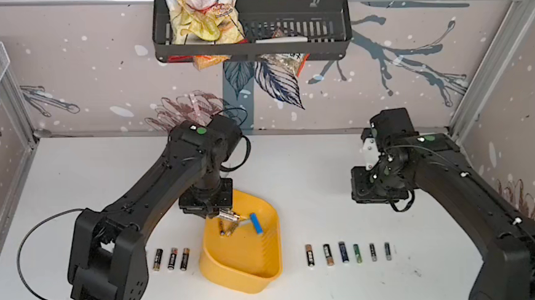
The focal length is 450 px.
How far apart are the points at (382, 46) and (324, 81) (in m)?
0.16
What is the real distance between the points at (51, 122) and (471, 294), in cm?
109.1
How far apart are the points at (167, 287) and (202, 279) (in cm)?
12.3
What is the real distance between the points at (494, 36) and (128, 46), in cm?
87.4
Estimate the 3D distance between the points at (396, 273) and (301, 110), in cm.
50.8
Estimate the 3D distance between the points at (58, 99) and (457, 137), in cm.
111.8
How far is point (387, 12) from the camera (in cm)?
103.8
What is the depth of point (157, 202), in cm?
60.9
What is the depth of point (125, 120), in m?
1.25
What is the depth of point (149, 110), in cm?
123.3
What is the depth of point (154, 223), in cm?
60.9
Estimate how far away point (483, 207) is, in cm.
55.3
